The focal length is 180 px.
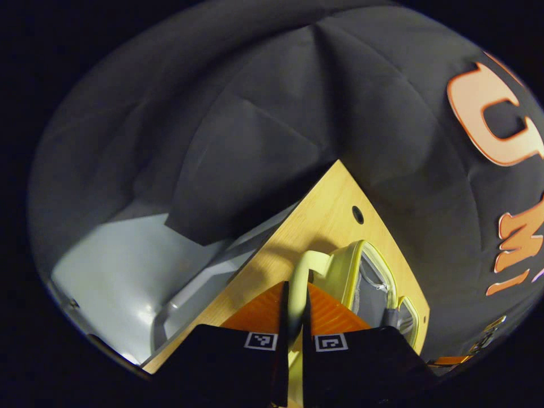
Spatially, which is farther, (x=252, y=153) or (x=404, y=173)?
(x=252, y=153)

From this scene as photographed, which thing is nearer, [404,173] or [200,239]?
[404,173]

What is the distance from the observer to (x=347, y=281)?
15.9 cm

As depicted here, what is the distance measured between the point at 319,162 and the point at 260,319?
598mm

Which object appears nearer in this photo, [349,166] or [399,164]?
[399,164]

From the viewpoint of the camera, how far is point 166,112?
419 mm

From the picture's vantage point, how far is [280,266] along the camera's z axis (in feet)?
0.729

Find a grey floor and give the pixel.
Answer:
(117, 277)

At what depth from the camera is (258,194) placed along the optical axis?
0.732 metres

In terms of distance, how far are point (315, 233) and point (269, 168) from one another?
1.302ft

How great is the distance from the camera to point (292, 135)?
0.535 metres

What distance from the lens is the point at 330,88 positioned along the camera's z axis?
15.39 inches

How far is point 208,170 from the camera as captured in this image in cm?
63.1

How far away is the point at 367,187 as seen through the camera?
542mm

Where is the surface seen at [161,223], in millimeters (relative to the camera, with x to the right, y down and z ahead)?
(-678, 128, 957)

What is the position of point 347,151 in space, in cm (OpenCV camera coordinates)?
(23.1, -19.2, 51.3)

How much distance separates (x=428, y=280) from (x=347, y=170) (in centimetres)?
70.1

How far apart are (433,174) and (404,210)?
0.178 meters
